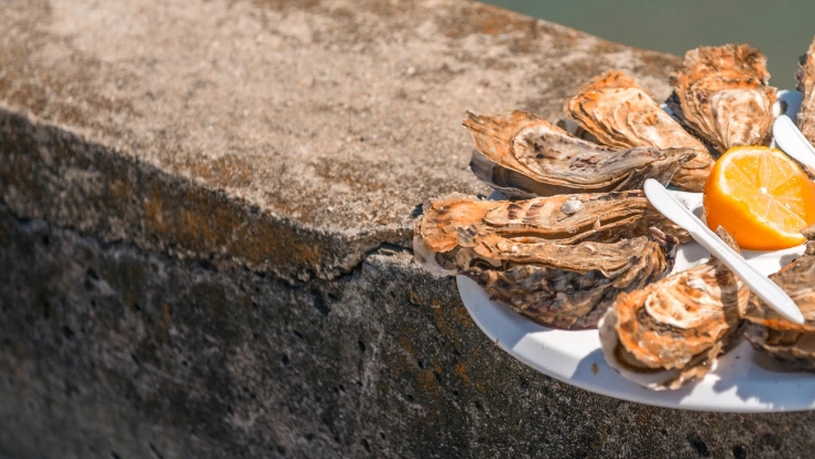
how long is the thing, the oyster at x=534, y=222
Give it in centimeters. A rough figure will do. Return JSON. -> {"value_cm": 12}
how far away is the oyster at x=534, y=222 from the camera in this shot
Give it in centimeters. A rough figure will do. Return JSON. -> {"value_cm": 73}
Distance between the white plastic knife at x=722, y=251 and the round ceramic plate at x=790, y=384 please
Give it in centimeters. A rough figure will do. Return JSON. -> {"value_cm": 6}
